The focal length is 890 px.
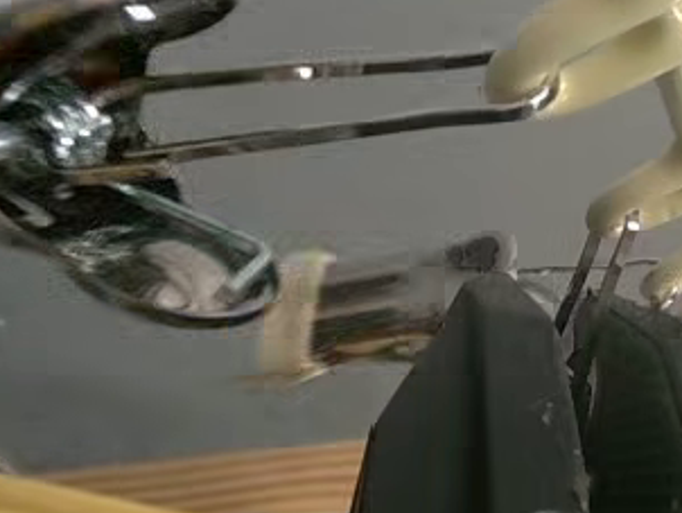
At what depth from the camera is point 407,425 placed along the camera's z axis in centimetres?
7.5

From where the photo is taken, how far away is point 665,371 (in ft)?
0.238

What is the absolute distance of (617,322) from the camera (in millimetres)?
82

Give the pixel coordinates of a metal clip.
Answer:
[583,270]

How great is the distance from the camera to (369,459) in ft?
0.255
